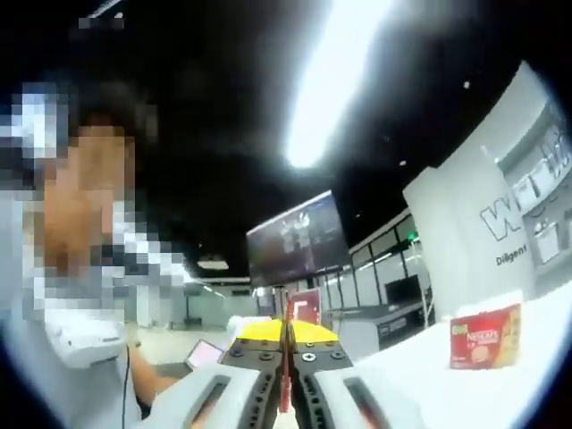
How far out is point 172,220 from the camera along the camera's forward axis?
9.407 feet

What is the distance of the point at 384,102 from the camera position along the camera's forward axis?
1.391 m

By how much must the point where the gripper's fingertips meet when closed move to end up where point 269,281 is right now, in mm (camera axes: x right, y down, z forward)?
(-103, 205, 828)

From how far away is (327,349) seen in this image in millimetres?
71

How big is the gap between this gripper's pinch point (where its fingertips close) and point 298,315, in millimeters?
847

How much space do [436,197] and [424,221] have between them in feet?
1.364

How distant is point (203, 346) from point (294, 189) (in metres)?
2.175

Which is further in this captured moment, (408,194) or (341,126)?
(408,194)

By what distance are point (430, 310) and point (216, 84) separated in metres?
3.519

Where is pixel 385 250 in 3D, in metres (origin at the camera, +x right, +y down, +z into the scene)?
(2.253, 0.435, 3.917)

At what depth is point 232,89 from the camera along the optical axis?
1.238m

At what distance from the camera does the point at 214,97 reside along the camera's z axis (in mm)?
1277

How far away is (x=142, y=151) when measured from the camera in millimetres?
1568

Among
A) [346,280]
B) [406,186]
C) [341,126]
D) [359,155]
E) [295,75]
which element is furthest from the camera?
[346,280]

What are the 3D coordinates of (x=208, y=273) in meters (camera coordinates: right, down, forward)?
(-2.019, 1.087, 4.507)

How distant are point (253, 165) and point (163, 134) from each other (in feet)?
3.704

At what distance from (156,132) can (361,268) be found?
200.92 inches

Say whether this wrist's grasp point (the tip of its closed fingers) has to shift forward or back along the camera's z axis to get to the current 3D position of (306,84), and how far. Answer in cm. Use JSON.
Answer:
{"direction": "forward", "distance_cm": 110.4}

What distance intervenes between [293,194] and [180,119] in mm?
1789

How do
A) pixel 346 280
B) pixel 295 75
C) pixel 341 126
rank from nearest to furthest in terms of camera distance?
pixel 295 75, pixel 341 126, pixel 346 280

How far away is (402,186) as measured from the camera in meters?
2.605

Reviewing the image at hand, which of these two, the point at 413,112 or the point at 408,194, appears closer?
the point at 413,112

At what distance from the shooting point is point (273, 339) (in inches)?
3.27

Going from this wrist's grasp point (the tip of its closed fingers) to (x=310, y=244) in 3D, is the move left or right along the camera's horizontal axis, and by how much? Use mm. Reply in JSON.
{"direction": "right", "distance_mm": 91}

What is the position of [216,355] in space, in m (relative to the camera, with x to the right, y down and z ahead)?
(-0.356, 0.624, 0.761)

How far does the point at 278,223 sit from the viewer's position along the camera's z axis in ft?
3.221

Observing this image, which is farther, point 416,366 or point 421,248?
point 421,248
